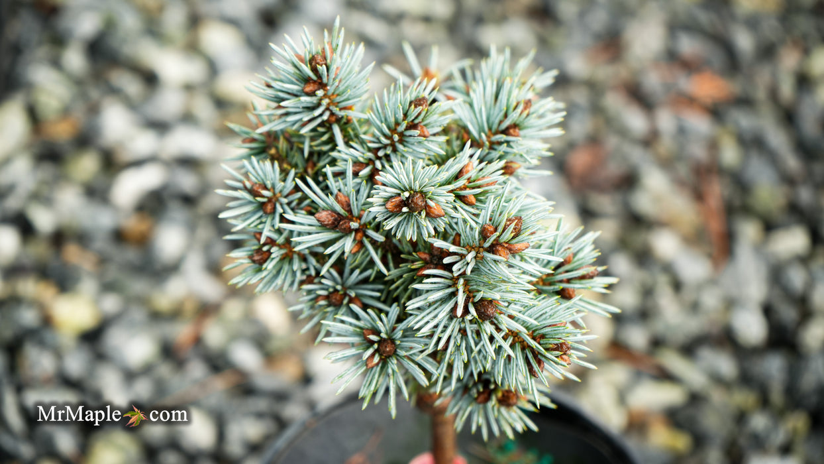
### Before I go further, how long is the white stone @ 657,396? [cm] No need to be exact. Just the number.
3

### I want to know how far the white stone @ 657,396 is from the camera. [cm] No need to be exact. Just the number.
35

